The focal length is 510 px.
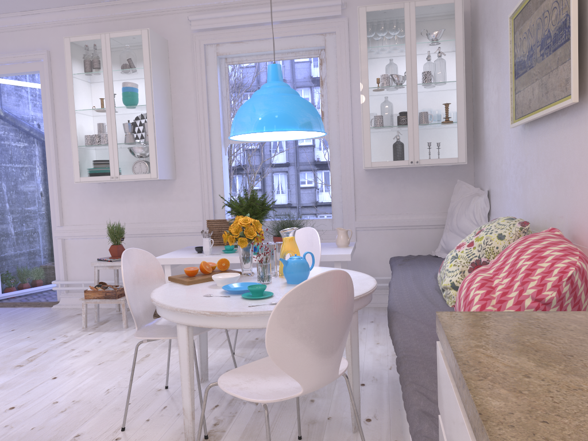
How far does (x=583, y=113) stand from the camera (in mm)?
2034

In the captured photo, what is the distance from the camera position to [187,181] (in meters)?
4.87

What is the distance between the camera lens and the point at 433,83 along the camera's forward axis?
4.05 m

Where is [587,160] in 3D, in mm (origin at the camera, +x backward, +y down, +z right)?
(-2003, -236, 1155)

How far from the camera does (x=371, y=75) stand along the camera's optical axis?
413cm

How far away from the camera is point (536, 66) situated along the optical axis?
2407 millimetres

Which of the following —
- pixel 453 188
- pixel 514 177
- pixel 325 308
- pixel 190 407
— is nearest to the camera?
pixel 325 308

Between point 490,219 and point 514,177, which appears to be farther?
point 490,219

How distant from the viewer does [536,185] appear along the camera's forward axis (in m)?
2.67

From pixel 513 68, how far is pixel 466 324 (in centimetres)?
228

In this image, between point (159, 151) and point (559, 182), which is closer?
point (559, 182)

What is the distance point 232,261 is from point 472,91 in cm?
251

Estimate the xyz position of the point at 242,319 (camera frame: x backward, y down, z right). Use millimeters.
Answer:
(-2078, 404, -210)

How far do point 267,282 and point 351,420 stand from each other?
77cm

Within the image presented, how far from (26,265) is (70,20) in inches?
109

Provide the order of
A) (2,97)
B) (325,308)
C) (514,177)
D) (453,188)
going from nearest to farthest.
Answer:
(325,308) < (514,177) < (453,188) < (2,97)

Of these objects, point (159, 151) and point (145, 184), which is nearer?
point (159, 151)

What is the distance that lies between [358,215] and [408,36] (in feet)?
5.12

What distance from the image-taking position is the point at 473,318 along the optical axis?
1.03 metres

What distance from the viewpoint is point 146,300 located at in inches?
107

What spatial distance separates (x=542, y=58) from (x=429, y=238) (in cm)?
240

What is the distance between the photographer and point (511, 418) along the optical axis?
601mm

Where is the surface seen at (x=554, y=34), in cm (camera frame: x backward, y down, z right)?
(-214, -78, 110)
